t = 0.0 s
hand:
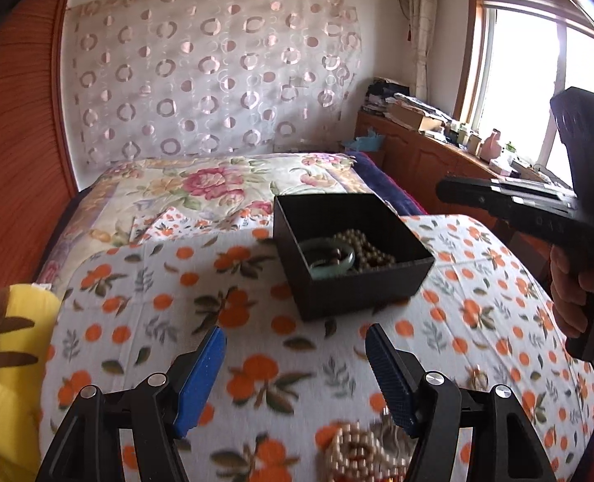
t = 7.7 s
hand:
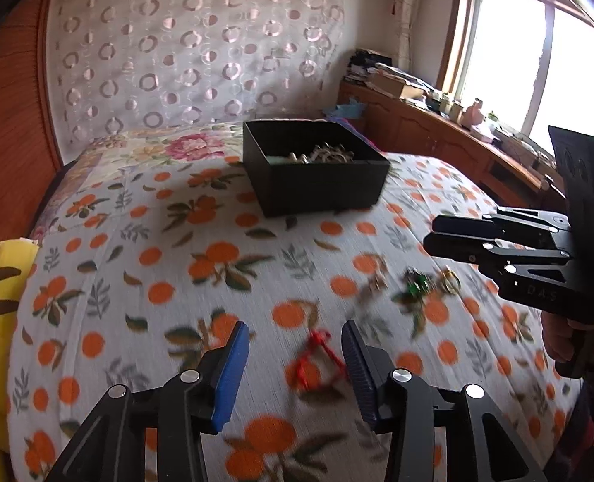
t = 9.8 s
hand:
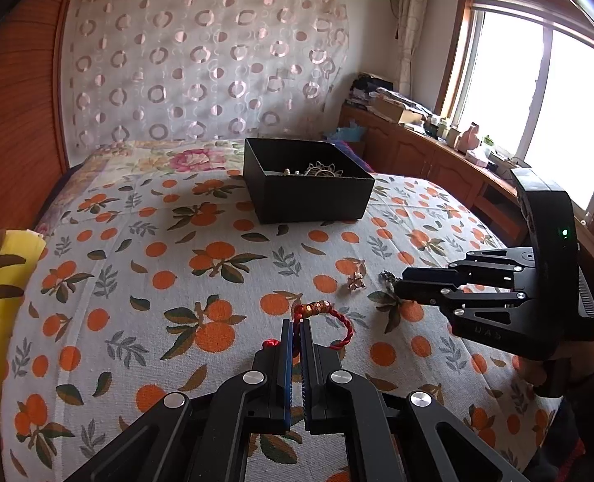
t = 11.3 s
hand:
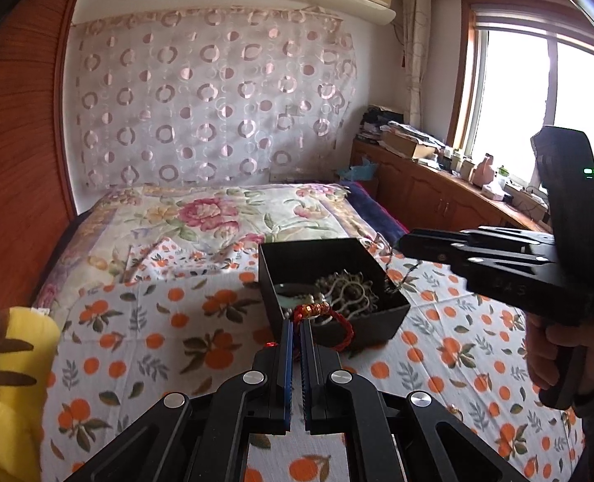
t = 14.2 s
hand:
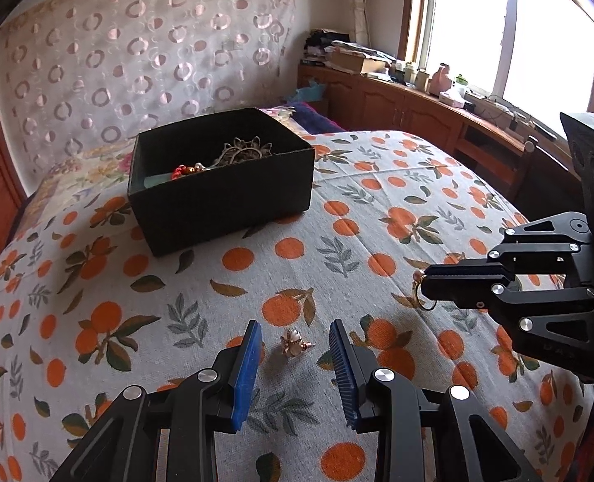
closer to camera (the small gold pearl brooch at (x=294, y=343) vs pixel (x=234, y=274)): The small gold pearl brooch at (x=294, y=343).
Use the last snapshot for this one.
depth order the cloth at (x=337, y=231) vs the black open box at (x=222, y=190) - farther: The cloth.
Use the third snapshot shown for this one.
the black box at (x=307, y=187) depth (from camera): 25.3 centimeters.
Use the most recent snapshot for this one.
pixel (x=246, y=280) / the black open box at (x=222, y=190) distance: 5.9 centimeters.
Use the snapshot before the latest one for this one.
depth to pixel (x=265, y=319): 26.6 centimeters.
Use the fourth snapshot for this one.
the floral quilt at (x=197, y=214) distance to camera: 104.7 centimeters.
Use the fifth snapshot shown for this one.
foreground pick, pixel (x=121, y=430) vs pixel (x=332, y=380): Pixel (x=121, y=430).
